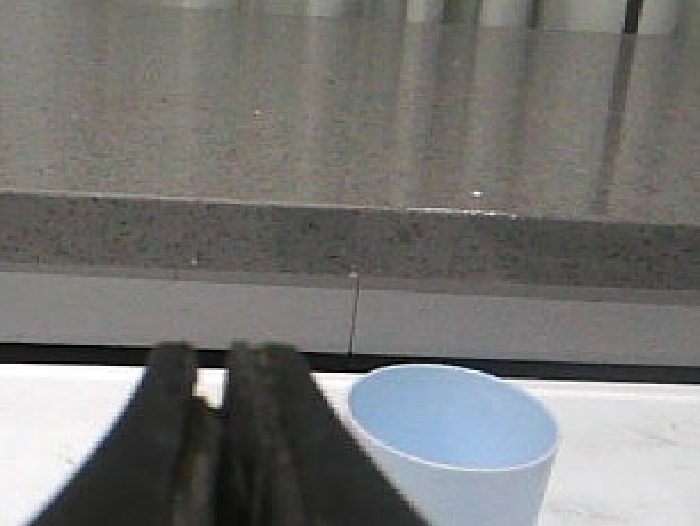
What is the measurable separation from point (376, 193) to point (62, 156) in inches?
6.94

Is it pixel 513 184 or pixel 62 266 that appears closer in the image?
pixel 62 266

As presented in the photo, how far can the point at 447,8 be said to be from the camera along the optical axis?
1170 mm

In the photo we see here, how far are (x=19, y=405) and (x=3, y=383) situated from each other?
0.086ft

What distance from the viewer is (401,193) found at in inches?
24.17

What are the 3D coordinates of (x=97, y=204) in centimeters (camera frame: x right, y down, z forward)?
(-12.9, -2.9, 56.2)

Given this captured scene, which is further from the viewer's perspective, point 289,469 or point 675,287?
point 675,287

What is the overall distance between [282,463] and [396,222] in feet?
1.629

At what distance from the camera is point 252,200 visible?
0.578 m

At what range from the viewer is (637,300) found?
24.93 inches

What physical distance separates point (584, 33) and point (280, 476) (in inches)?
46.10

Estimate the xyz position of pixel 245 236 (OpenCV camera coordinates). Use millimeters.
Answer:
(-54, -14, 582)

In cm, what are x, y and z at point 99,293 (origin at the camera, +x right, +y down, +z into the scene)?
(-13.2, 1.7, 58.7)

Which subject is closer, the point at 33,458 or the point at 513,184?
the point at 33,458

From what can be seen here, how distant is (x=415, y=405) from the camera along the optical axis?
45.2 centimetres

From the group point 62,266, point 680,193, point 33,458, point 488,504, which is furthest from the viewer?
point 680,193

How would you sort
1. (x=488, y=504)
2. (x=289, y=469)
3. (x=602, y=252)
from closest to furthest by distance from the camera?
1. (x=289, y=469)
2. (x=488, y=504)
3. (x=602, y=252)

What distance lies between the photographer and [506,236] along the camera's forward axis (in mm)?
602

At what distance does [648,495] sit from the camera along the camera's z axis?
544 millimetres

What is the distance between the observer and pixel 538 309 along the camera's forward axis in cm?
63.0

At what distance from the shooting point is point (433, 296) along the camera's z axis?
617mm

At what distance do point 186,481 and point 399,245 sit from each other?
0.505 meters
